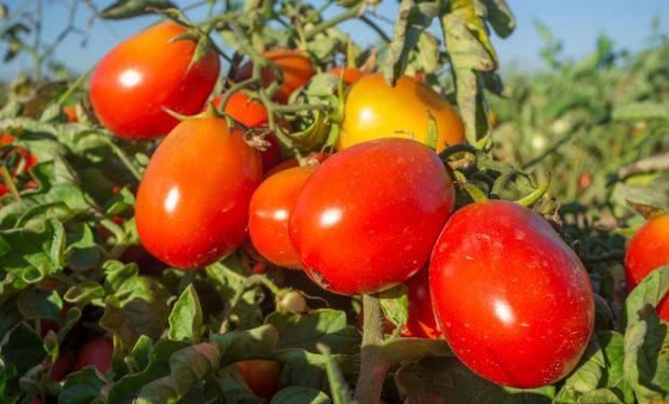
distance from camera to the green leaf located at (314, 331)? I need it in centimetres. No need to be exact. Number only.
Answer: 48
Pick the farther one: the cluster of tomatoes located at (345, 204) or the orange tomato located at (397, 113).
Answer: orange tomato
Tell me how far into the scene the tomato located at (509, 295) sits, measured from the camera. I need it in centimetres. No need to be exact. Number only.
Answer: 41
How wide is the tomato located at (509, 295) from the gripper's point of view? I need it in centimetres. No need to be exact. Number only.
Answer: 6
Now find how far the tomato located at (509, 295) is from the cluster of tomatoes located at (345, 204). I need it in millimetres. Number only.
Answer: 72
